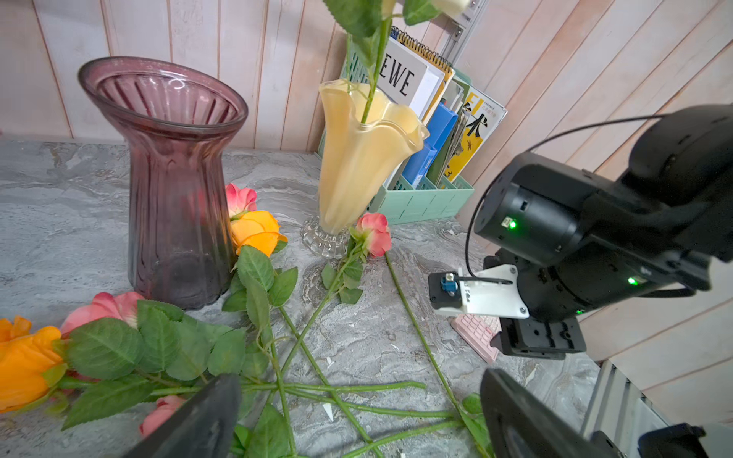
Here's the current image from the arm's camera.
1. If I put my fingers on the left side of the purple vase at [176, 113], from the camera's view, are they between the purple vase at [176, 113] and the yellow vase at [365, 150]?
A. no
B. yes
A
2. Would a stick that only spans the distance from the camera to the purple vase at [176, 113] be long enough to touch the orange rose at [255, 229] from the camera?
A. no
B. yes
A
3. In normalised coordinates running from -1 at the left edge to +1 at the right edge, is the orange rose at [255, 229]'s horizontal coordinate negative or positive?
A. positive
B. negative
B
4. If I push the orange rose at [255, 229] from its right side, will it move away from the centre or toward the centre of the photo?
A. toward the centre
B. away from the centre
B
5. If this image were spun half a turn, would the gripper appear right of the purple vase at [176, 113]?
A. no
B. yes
A
